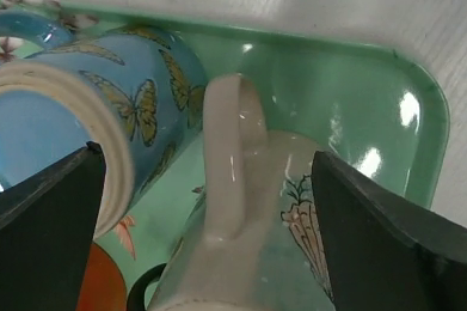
Imagine the robot picked up the orange mug at x=99, y=309 and placed it at the blue butterfly mug at x=123, y=89. Would it have moved the object closer to the camera or farther from the camera?
closer
If the robot picked up the orange mug at x=99, y=309 and carried it over to the blue butterfly mug at x=123, y=89, would it move up or down in the image?
up
To sit in the horizontal centre of the image, should the blue butterfly mug at x=123, y=89 move right or left?
right
In this photo, is the gripper on the right or the left side of the orange mug at x=99, y=309?
right
